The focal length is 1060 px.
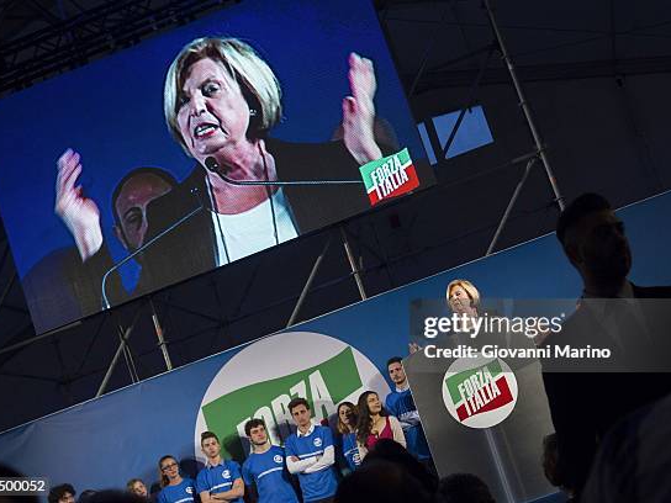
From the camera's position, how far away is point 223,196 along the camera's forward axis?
10.4 metres

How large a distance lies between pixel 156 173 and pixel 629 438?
10.0 metres

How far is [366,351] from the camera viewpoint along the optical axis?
9217mm

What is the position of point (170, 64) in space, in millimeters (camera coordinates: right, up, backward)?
(-1684, 1911, -10815)

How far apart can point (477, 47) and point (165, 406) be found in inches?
377

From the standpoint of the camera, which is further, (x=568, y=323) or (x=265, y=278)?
(x=265, y=278)

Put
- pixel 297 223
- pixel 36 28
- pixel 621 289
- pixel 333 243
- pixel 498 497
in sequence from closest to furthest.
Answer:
pixel 621 289
pixel 498 497
pixel 297 223
pixel 36 28
pixel 333 243

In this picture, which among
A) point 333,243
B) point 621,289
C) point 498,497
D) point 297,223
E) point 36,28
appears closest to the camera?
point 621,289

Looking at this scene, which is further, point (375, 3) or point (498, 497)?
point (375, 3)

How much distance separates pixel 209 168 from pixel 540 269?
3484 millimetres

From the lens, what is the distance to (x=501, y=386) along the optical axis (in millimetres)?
8594

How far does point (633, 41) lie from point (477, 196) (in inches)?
140

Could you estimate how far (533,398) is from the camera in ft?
28.0

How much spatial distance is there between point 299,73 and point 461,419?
154 inches

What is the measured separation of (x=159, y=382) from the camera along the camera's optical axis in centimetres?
964

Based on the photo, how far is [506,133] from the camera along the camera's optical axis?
17.7m

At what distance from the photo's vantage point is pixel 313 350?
939 centimetres

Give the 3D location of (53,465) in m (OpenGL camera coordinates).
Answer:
(-2.60, -1.98, -9.77)

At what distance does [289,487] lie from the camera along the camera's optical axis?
9.06 m

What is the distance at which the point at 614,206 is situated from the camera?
672 inches

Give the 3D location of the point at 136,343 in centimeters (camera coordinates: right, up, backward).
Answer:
(-360, -166, -1912)

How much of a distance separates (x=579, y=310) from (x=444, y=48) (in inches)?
584

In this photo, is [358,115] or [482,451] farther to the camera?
[358,115]
